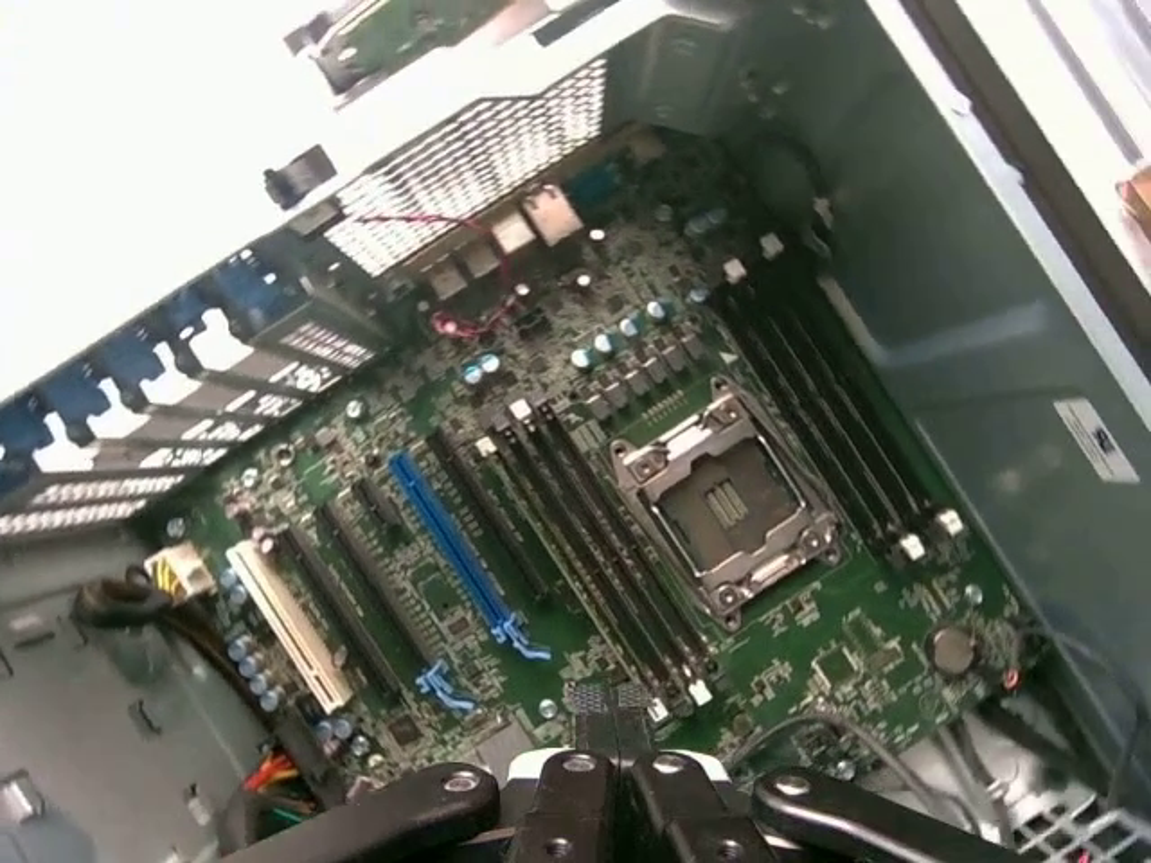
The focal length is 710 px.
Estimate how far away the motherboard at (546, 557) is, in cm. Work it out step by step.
Actual size ≈ 32.2 cm
Edges: (264, 708), (879, 381)
Apparent size = sqrt((879 - 264)^2 + (708 - 381)^2) = 697 px
Depth = focal length * actual size / apparent size = 710 * 32.2 / 697 = 32.8 cm
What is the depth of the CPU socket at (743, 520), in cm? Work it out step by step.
Actual size ≈ 8.4 cm
Edges: (678, 427), (783, 577)
Apparent size = sqrt((783 - 678)^2 + (577 - 427)^2) = 183 px
Depth = focal length * actual size / apparent size = 710 * 8.4 / 183 = 32.6 cm
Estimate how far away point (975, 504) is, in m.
0.319
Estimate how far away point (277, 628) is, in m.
0.316
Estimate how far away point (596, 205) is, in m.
0.333
